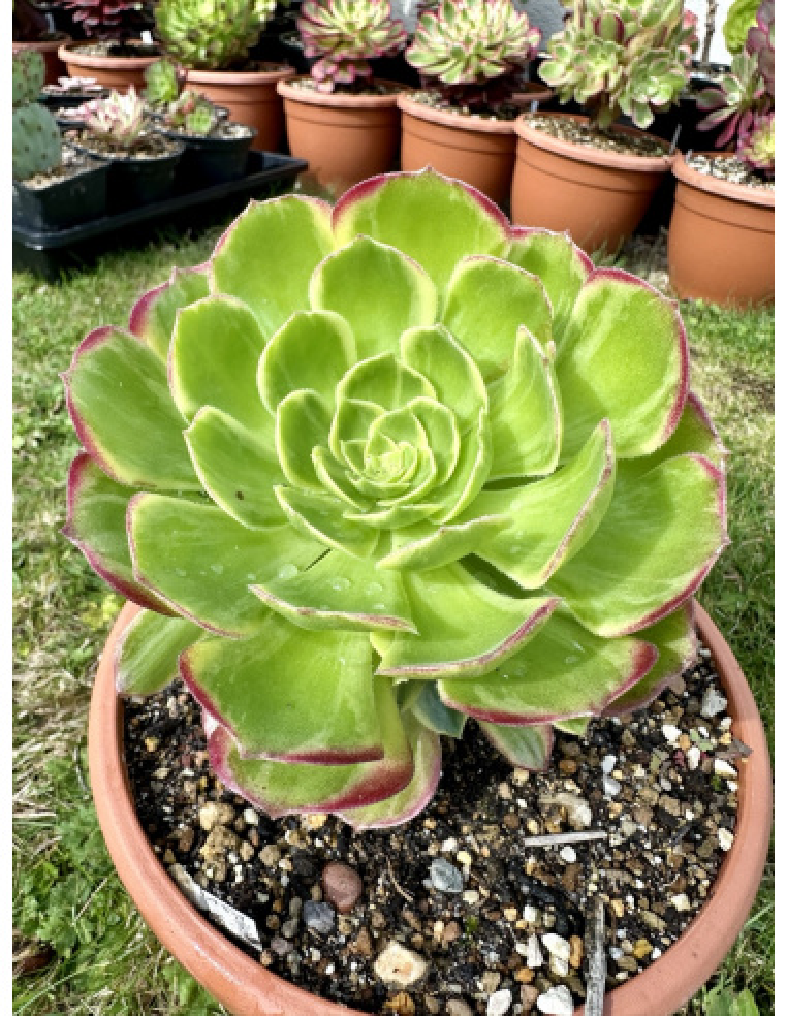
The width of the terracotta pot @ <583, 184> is 0.15 m.
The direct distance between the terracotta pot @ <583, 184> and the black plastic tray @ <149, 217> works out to 0.45 m.
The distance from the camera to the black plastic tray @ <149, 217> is 1.34 m.
